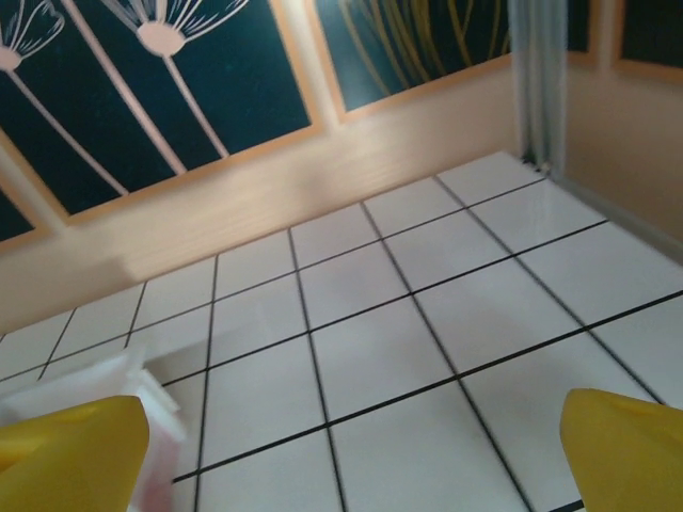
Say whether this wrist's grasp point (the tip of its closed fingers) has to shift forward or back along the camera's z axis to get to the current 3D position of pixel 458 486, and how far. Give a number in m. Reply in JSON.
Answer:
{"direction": "forward", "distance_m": 0.153}

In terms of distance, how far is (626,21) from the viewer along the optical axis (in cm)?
38.2

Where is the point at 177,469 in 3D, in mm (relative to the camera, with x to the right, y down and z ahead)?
(-122, 156, 311)

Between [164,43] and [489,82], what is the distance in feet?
1.213

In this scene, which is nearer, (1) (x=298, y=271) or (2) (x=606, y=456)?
(2) (x=606, y=456)

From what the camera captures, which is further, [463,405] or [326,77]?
[326,77]

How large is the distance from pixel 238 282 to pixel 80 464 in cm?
42.0

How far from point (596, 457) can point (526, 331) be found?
25.5 centimetres

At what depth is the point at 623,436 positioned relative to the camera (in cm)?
7.3

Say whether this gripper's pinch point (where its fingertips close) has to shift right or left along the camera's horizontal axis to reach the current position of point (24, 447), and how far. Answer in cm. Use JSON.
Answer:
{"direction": "left", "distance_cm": 5.5}

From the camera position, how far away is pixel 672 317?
0.291m

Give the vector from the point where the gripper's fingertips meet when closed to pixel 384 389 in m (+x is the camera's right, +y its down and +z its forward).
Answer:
(0.030, 0.062, 0.221)

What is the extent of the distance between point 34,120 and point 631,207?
640 mm

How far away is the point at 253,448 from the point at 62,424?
256mm

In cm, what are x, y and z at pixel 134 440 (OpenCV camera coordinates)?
(-4.4, 3.8, 9.0)

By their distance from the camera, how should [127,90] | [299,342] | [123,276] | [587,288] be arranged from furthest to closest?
[123,276]
[127,90]
[299,342]
[587,288]

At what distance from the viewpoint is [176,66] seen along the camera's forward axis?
43.7 centimetres

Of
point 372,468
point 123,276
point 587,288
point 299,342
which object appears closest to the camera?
point 372,468

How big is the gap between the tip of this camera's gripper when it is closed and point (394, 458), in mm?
203

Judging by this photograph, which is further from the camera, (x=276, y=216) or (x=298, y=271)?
(x=276, y=216)

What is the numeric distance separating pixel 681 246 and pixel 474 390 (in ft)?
0.896

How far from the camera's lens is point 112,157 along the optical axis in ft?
1.547

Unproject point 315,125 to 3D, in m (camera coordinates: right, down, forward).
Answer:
(-0.030, -0.160, 0.498)

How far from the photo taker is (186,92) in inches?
17.79

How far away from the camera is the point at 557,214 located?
0.415 metres

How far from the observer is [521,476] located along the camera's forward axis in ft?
0.790

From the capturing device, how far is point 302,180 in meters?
0.530
